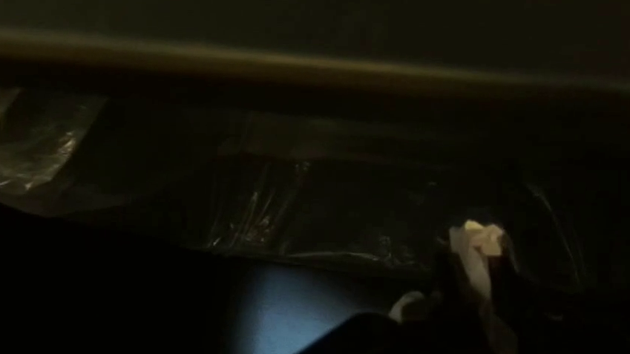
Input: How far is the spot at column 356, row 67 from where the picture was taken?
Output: 79 millimetres or so.
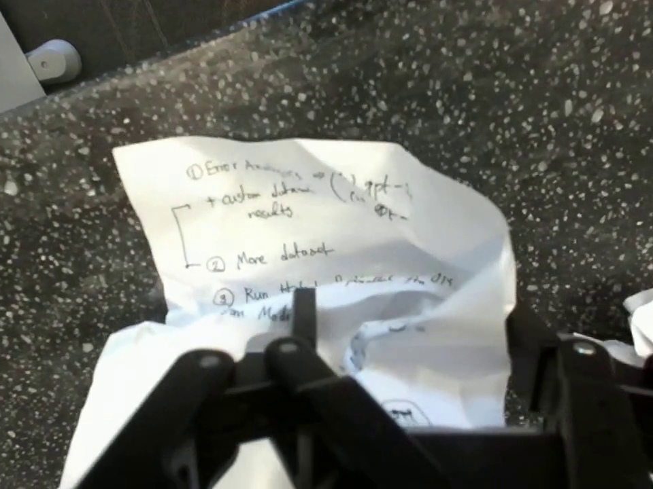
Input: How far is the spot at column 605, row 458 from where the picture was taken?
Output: 80 millimetres or so.
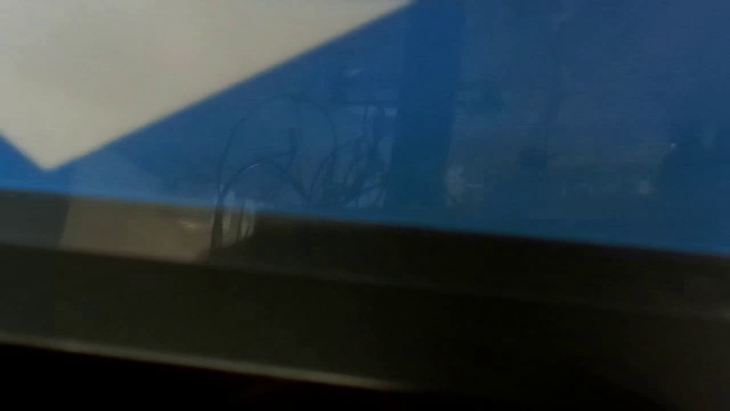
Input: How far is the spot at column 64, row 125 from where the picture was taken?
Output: 64 millimetres or so.
